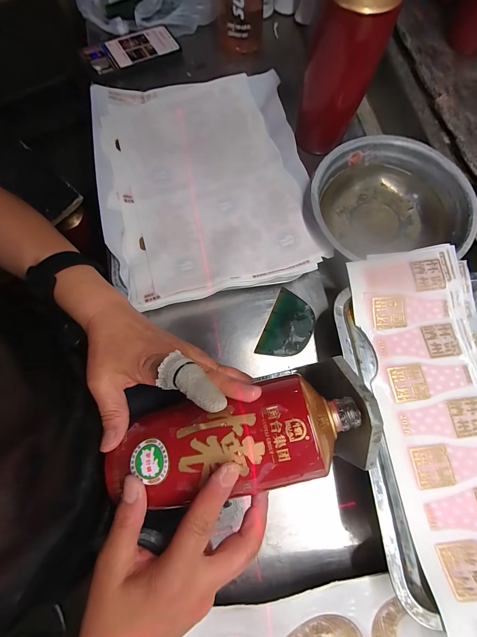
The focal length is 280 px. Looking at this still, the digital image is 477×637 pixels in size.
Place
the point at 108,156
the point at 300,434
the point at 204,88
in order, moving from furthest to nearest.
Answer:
1. the point at 204,88
2. the point at 108,156
3. the point at 300,434

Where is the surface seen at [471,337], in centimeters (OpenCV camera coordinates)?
(25.8, 2.1, 30.7)

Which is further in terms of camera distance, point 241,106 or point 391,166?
point 241,106

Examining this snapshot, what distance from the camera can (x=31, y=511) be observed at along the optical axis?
0.732 ft

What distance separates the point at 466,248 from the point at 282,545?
0.40m

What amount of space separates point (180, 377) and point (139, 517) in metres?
0.10

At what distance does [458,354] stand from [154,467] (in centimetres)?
32.3

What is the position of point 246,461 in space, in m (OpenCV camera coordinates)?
(0.005, 0.101, 0.197)

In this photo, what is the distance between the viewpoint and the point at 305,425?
19.4cm

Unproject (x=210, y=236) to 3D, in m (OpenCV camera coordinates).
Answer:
(-0.039, -0.114, 0.383)

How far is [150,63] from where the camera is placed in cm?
47.3

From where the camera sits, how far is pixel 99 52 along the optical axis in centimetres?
46.3

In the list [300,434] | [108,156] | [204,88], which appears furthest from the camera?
[204,88]

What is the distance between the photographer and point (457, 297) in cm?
31.4

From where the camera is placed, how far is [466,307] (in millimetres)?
314

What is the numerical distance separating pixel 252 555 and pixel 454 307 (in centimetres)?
31.8

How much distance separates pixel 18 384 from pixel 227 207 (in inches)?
12.80

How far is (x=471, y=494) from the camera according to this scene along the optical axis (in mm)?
263

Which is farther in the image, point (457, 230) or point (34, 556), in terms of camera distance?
point (457, 230)

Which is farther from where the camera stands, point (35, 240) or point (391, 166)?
point (391, 166)

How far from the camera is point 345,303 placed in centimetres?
31.6

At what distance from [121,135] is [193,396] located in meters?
0.42

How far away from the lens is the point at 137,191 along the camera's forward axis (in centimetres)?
39.7
